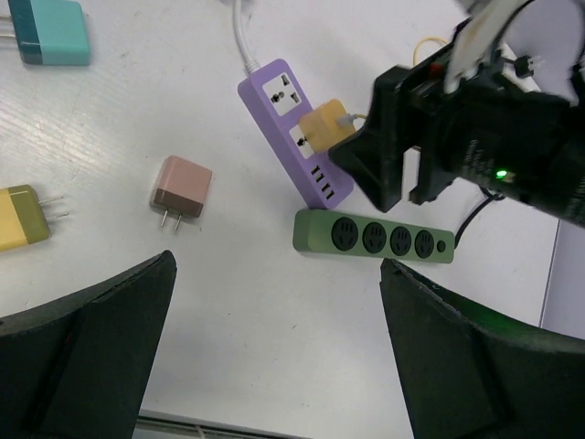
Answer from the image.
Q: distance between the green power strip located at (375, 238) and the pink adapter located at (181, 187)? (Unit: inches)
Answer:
9 in
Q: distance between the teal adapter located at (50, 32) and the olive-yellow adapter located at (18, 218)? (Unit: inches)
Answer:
5 in
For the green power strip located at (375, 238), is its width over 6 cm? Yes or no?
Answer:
no
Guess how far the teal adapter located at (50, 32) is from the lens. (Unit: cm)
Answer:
25 cm
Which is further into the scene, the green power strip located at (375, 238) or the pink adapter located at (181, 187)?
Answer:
the green power strip
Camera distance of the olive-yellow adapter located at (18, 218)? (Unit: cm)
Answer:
24 cm
